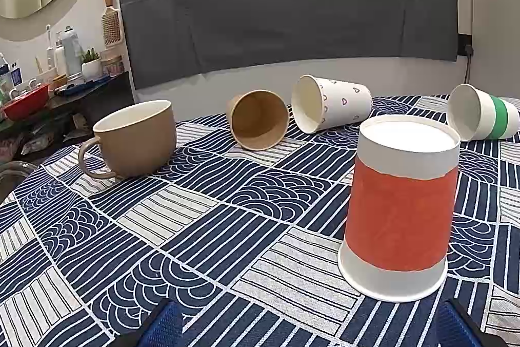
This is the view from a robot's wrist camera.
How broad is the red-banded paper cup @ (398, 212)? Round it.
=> That'd be about 6 cm.
